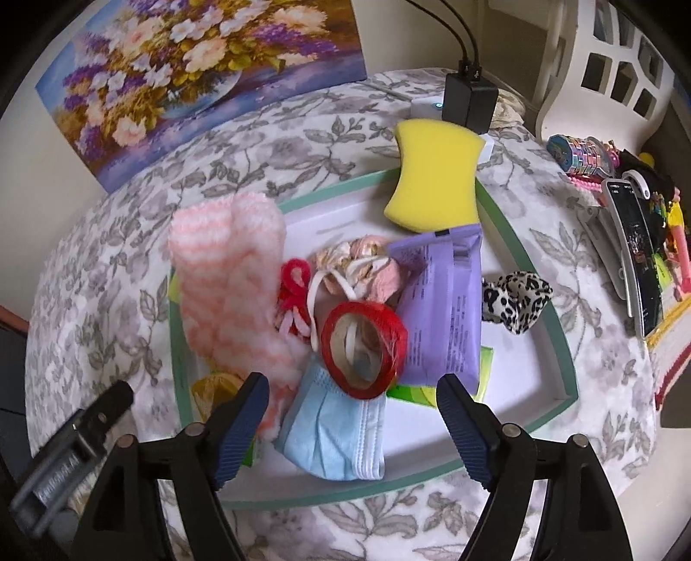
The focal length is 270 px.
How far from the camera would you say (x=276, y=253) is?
6.67 inches

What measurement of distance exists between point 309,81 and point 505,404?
1.642 feet

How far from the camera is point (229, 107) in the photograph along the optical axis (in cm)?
32.4

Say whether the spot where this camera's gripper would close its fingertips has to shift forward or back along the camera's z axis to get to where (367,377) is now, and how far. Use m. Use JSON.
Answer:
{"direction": "forward", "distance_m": 0.024}

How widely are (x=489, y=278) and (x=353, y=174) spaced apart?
0.550 ft

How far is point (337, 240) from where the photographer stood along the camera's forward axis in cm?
22.2

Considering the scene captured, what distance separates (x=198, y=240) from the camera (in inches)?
7.57

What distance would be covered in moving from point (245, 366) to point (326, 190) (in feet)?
0.506

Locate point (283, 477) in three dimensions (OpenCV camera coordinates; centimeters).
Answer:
(-5.0, 13.1, 16.4)

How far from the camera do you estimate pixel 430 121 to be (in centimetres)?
16.8

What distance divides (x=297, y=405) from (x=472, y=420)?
115 mm

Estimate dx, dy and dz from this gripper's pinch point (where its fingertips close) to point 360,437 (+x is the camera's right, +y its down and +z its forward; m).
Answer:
(0.005, 0.041, 0.011)

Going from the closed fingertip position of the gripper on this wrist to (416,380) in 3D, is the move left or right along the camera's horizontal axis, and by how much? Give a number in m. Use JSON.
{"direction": "right", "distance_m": 0.037}

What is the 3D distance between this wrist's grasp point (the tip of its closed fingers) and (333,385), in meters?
0.034

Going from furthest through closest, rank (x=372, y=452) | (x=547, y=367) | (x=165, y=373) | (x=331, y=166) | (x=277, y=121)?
(x=277, y=121) → (x=331, y=166) → (x=165, y=373) → (x=547, y=367) → (x=372, y=452)

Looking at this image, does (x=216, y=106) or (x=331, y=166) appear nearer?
(x=331, y=166)

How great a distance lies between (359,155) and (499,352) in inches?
9.43

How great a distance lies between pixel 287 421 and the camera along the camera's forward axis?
0.159 m

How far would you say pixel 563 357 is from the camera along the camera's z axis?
0.143 meters

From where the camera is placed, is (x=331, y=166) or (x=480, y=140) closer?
(x=480, y=140)

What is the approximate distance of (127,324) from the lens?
0.236 meters

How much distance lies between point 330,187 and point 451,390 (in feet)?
0.609

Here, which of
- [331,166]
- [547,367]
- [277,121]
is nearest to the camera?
[547,367]

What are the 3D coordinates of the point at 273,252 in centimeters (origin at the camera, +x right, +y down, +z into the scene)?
(-5.1, -3.4, 16.8)

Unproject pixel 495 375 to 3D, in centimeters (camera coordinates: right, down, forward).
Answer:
(10.5, 5.2, 16.8)

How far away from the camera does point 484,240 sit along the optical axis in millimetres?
203
